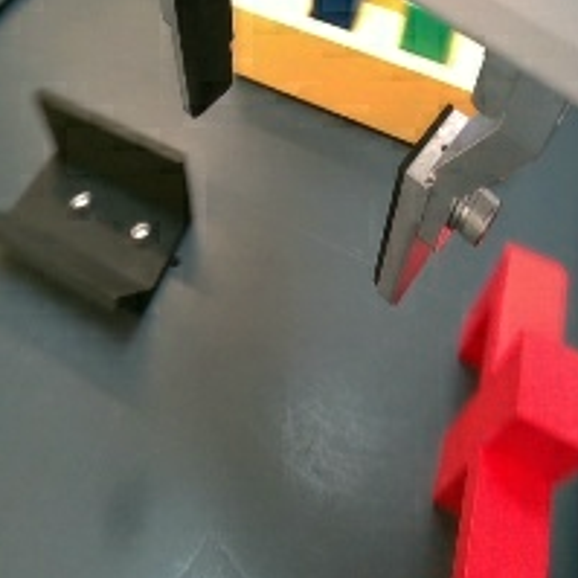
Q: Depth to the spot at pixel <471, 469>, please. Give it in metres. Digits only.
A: 0.209
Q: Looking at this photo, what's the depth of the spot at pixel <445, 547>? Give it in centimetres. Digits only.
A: 25.0
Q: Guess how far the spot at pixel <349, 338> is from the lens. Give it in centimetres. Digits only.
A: 29.7
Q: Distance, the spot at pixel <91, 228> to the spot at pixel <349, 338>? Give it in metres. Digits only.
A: 0.189
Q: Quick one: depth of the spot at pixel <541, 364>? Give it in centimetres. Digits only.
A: 18.5
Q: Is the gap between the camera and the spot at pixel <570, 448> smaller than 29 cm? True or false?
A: true
